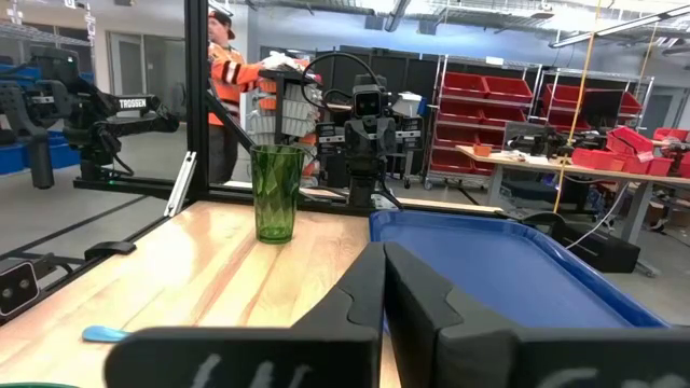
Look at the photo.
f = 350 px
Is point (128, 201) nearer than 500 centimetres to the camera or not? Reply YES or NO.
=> YES
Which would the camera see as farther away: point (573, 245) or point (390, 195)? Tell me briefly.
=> Checking point (573, 245) against point (390, 195), the farther from the camera turns out to be point (573, 245).
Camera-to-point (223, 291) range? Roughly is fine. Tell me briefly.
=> The camera is separated from point (223, 291) by 44 centimetres.
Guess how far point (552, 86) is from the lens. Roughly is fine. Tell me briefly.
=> From the viewpoint of this photo, point (552, 86) is 364 centimetres away.
